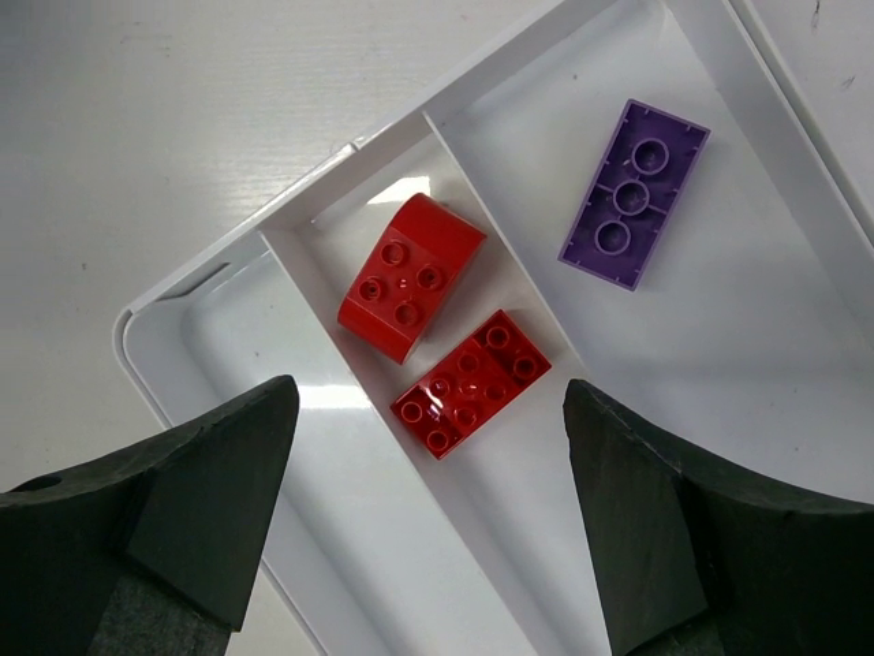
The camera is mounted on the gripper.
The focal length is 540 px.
Split the photo with one vertical cut so the red rounded brick near (411, 278) and the purple rectangular brick near (635, 196) land in different parts: is the purple rectangular brick near (635, 196) in the right or left part?
Answer:
right
The purple rectangular brick near (635, 196) is not as close as the red rounded brick near (411, 278) to which side edge of the photo, left or right?
Answer:
left
